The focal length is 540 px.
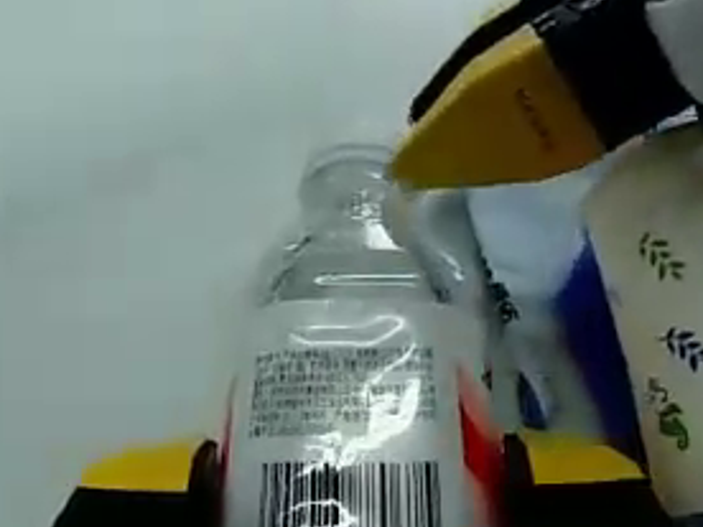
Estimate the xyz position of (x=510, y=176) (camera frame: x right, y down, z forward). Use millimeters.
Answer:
(33, -17, 106)

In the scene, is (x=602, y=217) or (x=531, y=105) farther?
(x=602, y=217)

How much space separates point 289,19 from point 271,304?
0.669 ft

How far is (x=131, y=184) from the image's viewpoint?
0.190m

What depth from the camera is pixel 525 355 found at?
147 millimetres

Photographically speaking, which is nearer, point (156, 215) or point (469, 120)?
point (469, 120)

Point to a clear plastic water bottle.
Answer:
[345, 464]

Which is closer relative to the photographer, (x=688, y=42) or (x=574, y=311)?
(x=688, y=42)

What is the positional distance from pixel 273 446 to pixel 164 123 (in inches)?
6.49

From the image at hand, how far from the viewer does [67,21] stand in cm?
26.5

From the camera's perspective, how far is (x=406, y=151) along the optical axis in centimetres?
11.5

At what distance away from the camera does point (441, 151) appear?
0.357 ft

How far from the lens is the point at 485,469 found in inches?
3.48

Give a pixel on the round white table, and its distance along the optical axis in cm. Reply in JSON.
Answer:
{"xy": [87, 75], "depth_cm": 23.2}

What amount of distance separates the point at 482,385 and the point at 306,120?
143mm

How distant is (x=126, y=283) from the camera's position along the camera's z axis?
165 millimetres

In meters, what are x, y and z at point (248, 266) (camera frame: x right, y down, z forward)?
(-0.033, 0.001, 0.170)

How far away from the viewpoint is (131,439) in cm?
13.6

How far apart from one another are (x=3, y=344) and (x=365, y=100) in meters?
0.169
